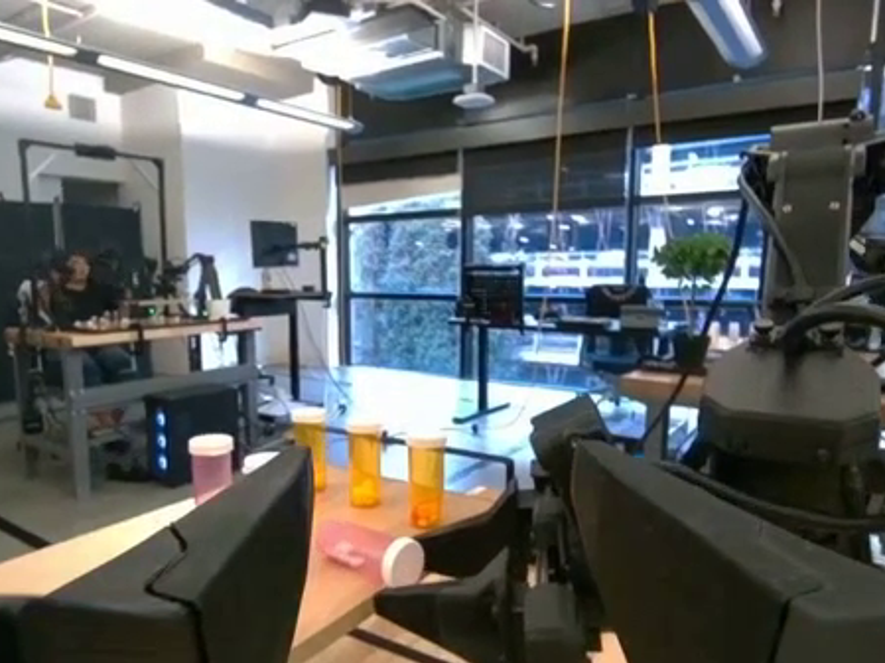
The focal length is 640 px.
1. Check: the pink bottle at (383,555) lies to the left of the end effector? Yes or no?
yes
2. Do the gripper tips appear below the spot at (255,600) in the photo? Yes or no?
no
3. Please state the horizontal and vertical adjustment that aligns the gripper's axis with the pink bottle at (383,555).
1.1 cm to the left, 18.0 cm down
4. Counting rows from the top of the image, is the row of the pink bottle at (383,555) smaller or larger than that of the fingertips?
larger
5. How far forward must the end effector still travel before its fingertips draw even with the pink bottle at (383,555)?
around 21.8 cm
